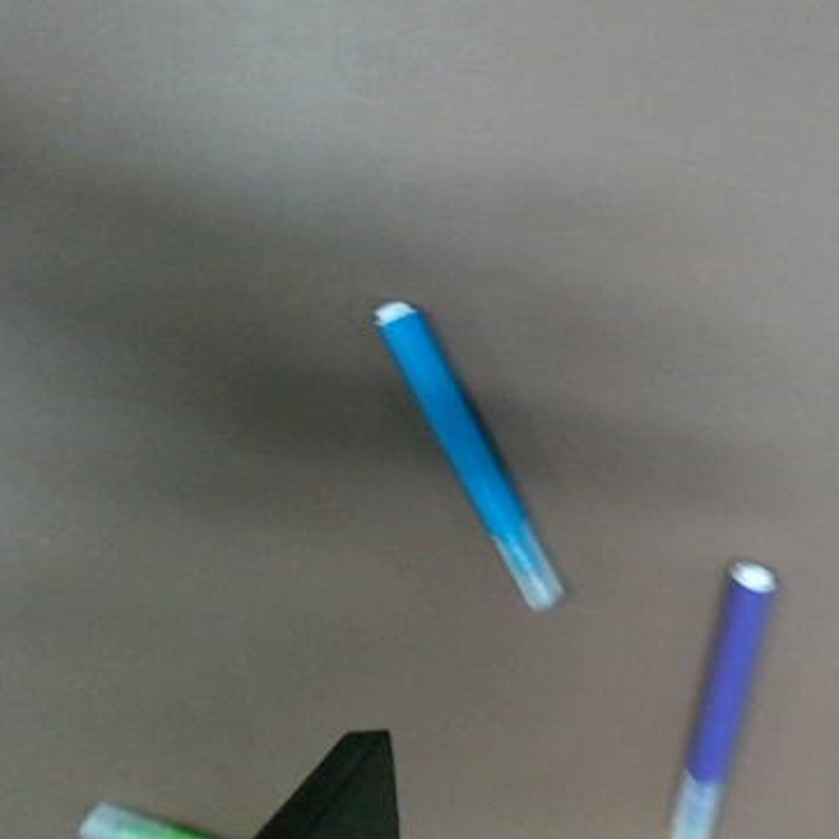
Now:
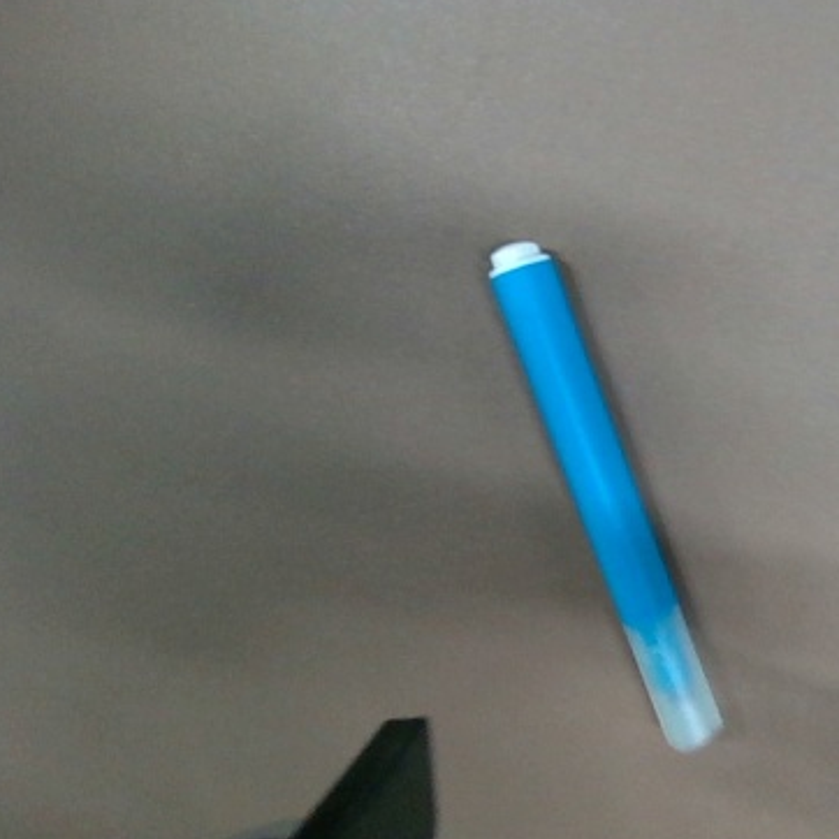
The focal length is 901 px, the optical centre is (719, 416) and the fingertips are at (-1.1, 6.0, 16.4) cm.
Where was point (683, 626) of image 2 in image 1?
[529, 532]
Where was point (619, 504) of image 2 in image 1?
[478, 457]
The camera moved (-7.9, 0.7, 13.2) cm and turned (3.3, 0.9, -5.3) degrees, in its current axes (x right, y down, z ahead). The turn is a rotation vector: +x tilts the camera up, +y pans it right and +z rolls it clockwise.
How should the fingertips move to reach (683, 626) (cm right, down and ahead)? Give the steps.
Same point in image 1: (529, 532)
Lens distortion: small
Without the rotation = (529, 532) rotated by (-3.3, -0.9, 5.3) degrees = (500, 567)
Shift in x = 500 − 683 = -183 px
Pixels from centre = 500 − 719 = -219 px
Depth = (focal length × move right − pixels from centre × move ahead) / shift = (901 × (-7.9) − (-219) × 13.2) / (-183) = (-7117.9 − (-2890.8)) / (-183) = -4227.1 / (-183) = 23.1 cm
Right of the camera = (x − centre x) × depth / focal length = (683 − 719) × 23.1 / 901 = -0.9 cm
Down from the camera = (y − centre y) × depth / focal length = (626 − 416) × 23.1 / 901 = 5.4 cm
Offset = (right, down, depth) − fingertips = (-0.9, 5.4, 23.1) − (-1.1, 6.0, 16.4) = (0.2, -0.6, 6.7) cm
If I closed now, would that point be between the fingertips? no
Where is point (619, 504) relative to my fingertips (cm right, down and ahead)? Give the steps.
Same point in image 1: (478, 457)
Lens distortion: small
Without the rotation = (478, 457) rotated by (-3.3, -0.9, 5.3) degrees = (457, 486)
Shift in x = 457 − 619 = -162 px
Pixels from centre = 457 − 719 = -262 px
Depth = (focal length × move right − pixels from centre × move ahead) / shift = (901 × (-7.9) − (-262) × 13.2) / (-162) = (-7117.9 − (-3458.4)) / (-162) = -3659.5 / (-162) = 22.6 cm
Right of the camera = (x − centre x) × depth / focal length = (619 − 719) × 22.6 / 901 = -2.5 cm
Down from the camera = (y − centre y) × depth / focal length = (504 − 416) × 22.6 / 901 = 2.2 cm
Offset = (right, down, depth) − fingertips = (-2.5, 2.2, 22.6) − (-1.1, 6.0, 16.4) = (-1.4, -3.8, 6.2) cm
If I closed now, would that point be between the fingertips? no
